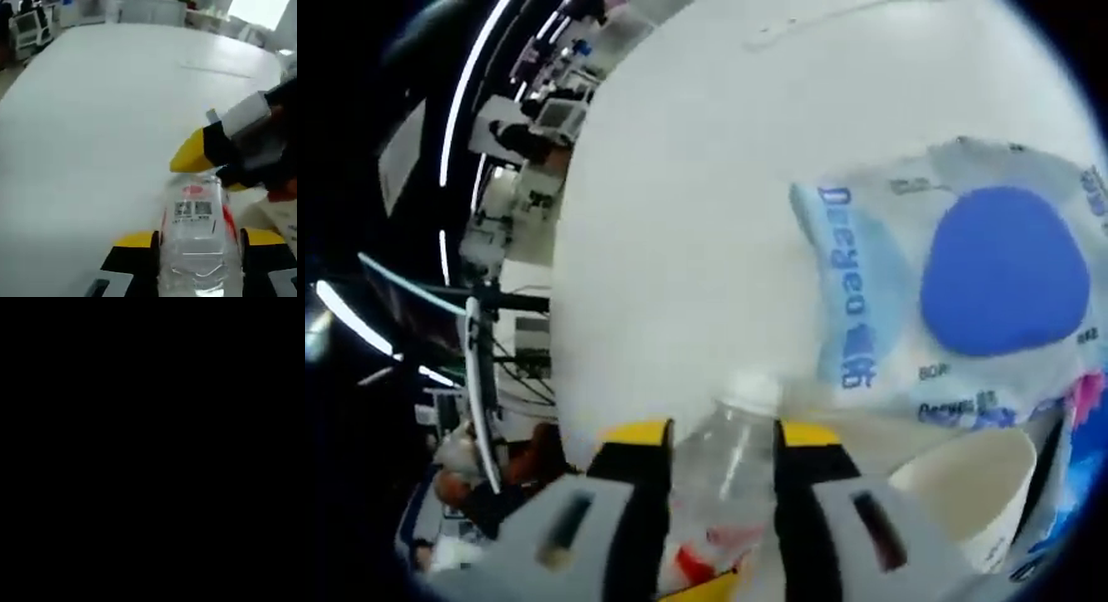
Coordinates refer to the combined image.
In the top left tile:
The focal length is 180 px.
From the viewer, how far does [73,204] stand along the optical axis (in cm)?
17.0

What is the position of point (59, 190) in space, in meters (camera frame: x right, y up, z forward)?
(-0.105, -0.045, 0.178)

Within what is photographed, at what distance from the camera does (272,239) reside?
0.069 m

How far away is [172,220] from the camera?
10.4 cm

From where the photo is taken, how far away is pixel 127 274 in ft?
0.216

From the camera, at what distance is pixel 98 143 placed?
225mm

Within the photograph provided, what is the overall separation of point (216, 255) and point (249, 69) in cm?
61.7

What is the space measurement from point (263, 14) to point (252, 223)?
3787 millimetres

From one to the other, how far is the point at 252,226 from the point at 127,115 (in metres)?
0.227

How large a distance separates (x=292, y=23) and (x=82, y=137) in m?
3.271

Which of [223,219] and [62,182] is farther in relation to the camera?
[62,182]

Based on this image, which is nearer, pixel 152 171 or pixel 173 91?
pixel 152 171

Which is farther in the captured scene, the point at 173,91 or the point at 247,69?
the point at 247,69

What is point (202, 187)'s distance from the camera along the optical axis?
0.384 feet

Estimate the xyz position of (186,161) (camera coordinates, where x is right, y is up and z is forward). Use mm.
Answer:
(30, -10, 135)

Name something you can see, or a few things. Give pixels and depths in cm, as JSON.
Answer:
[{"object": "white table", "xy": [77, 118], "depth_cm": 25.3}]

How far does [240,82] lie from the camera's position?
39.9cm

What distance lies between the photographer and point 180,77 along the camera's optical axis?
14.33 inches
